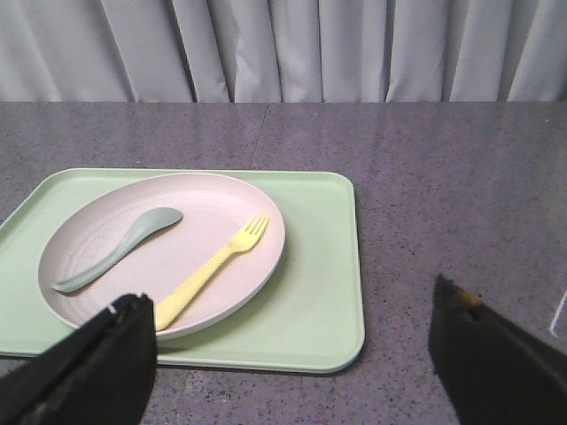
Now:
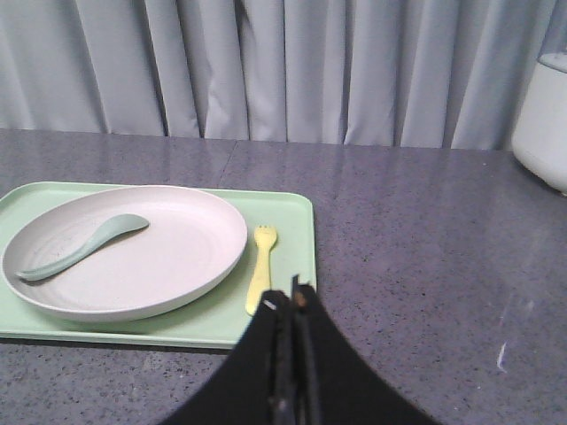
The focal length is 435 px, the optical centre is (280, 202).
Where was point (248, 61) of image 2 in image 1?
[277, 15]
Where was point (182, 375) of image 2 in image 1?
[224, 400]
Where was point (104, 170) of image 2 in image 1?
[134, 148]
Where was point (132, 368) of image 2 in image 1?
[174, 391]
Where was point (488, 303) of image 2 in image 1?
[553, 305]
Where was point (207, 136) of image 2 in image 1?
[237, 100]
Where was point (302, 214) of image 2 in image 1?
[343, 198]
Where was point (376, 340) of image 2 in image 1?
[428, 355]
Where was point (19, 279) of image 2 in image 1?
[56, 291]
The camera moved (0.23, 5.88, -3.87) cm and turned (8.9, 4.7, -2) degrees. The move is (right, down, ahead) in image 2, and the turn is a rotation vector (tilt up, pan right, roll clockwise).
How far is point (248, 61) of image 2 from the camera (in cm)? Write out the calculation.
Match in image 1: (277, 15)
Lens distortion: small
With the camera's turn undone = (277, 15) rotated by (-8.9, -4.7, 2) degrees = (247, 90)
Parallax in y = 90 - 61 = 29 px
Pixels from centre = 90 - 202 = -112 px
Depth = (focal length * move down - pixels from centre * move ahead) / parallax = (435 * 5.88 - (-112) * (-3.87)) / 29 = (2557.8 - 433.44) / 29 = 2124.36 / 29 = 73.3 cm
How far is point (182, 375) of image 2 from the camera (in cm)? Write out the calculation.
Match in image 1: (224, 400)
Lens distortion: small
With the camera's turn undone = (224, 400) rotated by (-8.9, -4.7, 2) degrees = (171, 490)
Parallax in y = 490 - 375 = 115 px
Pixels from centre = 490 - 202 = 288 px
Depth = (focal length * move down - pixels from centre * move ahead) / parallax = (435 * 5.88 - 288 * (-3.87)) / 115 = (2557.8 - (-1114.56)) / 115 = 3672.36 / 115 = 31.9 cm
